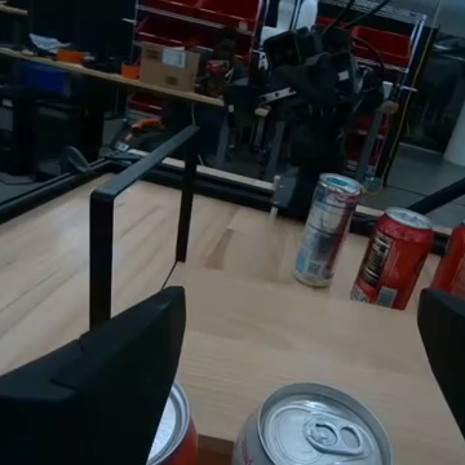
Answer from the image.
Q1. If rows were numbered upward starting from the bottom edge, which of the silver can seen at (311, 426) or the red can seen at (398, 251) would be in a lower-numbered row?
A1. the silver can

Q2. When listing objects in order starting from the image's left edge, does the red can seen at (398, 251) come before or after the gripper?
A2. after

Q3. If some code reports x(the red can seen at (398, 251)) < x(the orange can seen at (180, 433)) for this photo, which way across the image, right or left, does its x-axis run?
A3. left

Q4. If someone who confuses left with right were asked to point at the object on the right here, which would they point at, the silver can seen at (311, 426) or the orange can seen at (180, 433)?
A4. the orange can

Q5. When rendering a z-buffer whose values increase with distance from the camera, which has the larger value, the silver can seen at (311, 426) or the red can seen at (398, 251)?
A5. the red can

